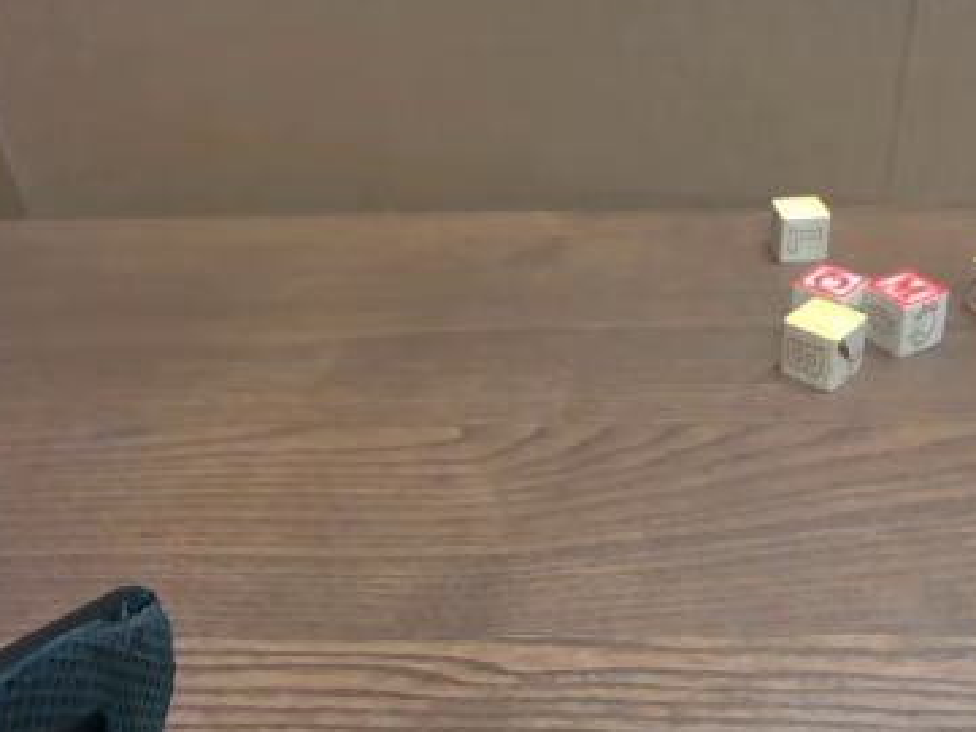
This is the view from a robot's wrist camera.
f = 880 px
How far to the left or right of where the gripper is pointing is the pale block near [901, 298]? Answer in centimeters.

13.9 cm right to line up with the pale block near [901, 298].

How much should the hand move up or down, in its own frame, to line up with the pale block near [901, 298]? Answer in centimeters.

In the gripper's frame, the vertical correction needed to align with the pale block near [901, 298] is 10.6 cm down.

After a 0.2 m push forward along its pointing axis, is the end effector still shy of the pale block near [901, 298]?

Yes

